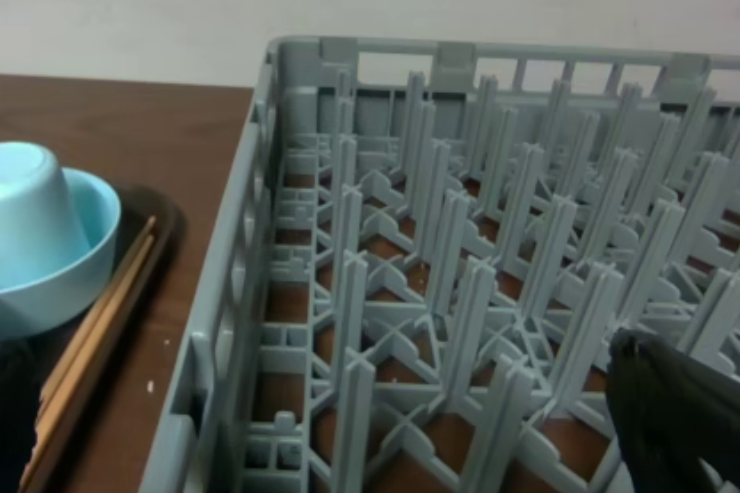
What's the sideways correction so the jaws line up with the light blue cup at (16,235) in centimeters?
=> The left-right offset of the light blue cup at (16,235) with respect to the end effector is 14.4 centimeters to the left.
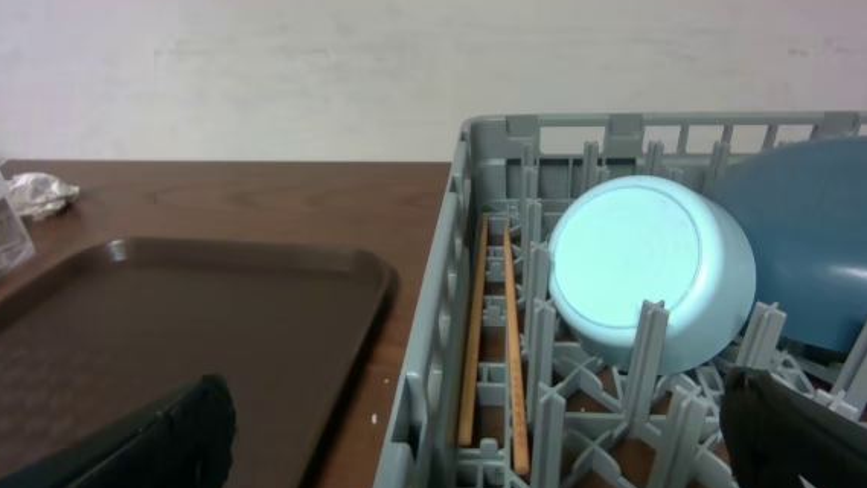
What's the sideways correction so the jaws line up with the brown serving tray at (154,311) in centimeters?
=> The left-right offset of the brown serving tray at (154,311) with respect to the end effector is 24.7 centimeters to the left.
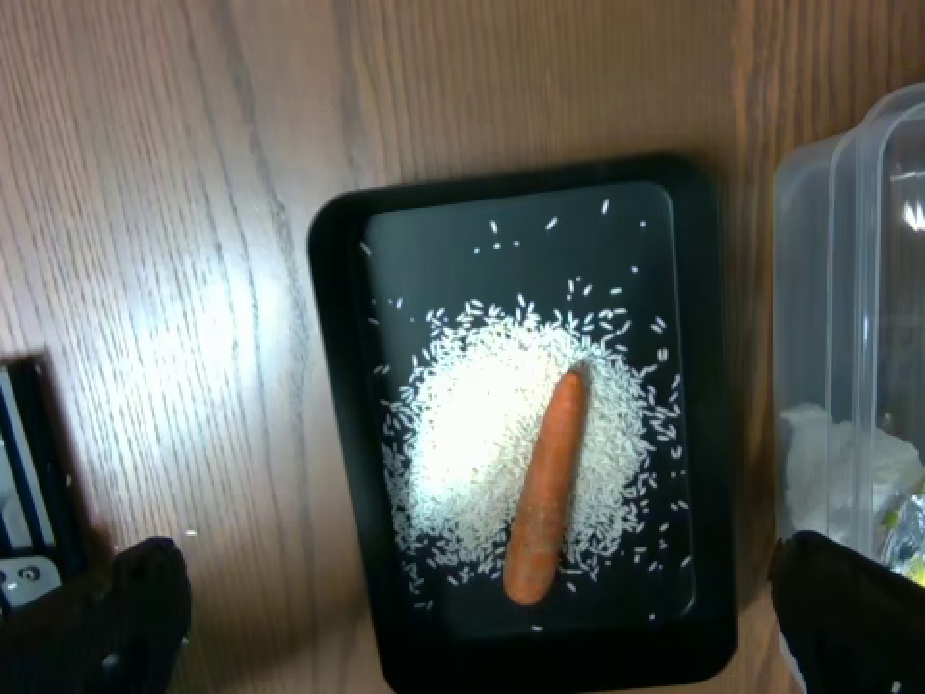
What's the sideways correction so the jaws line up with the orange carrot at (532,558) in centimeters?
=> The left-right offset of the orange carrot at (532,558) with respect to the end effector is 3.1 centimeters to the right.
